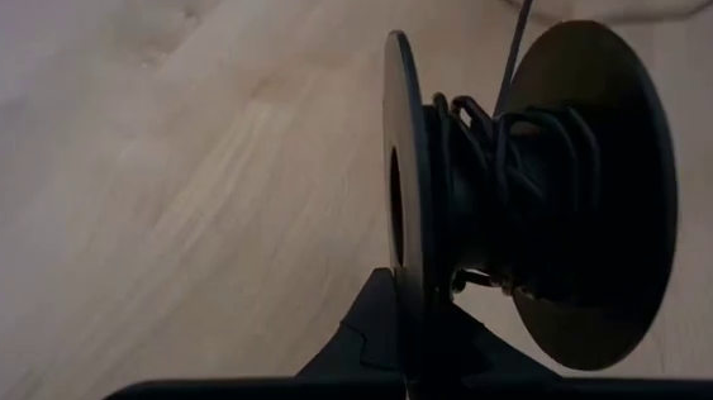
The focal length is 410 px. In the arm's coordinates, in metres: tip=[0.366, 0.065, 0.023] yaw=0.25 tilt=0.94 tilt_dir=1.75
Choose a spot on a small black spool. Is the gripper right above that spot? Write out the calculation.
Small black spool: at (531, 190)
Going straight down, the gripper lands at: (400, 291)
Offset right in the picture ~ 0.016 m
Offset up in the picture ~ 0.001 m
Picture right, in the arm's axes = (cos(yaw), sin(yaw)) = (cos(0.25), sin(0.25)) = (0.969, 0.247)
Picture up, in the arm's axes = (-sin(yaw), cos(yaw)) = (-0.247, 0.969)
Move = offset right * picture right + offset up * picture up = 0.016 * (0.969, 0.247) + 0.001 * (-0.247, 0.969) = (0.015, 0.005) m
New position = tip + move = (0.366, 0.065) + (0.015, 0.005) = (0.381, 0.070) m
Distance to move = sqrt(0.015**2 + 0.005**2) = 0.016 m
Lined up (within 0.02 m)? 0.016 < 0.02, so yes
